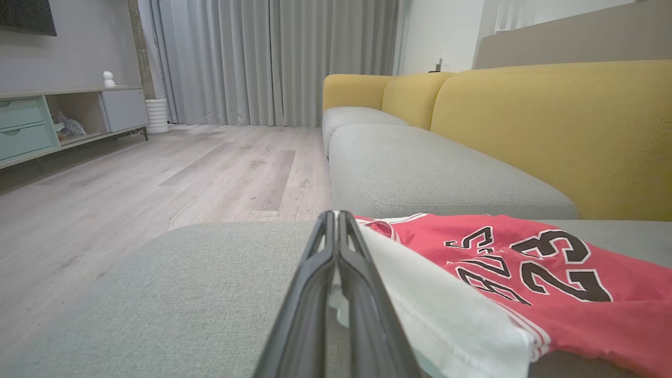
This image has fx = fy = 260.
Q: Depth of pixel (530, 38) from the viewer? (in inches) Answer in JSON.
A: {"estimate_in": 46.2}
Q: What is the depth value of pixel (471, 62)? (in inches) Answer in JSON.
A: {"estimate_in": 63.9}
Q: What distance is pixel (231, 155) from the camera at? (in inches) Answer in JSON.
A: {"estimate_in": 81.0}
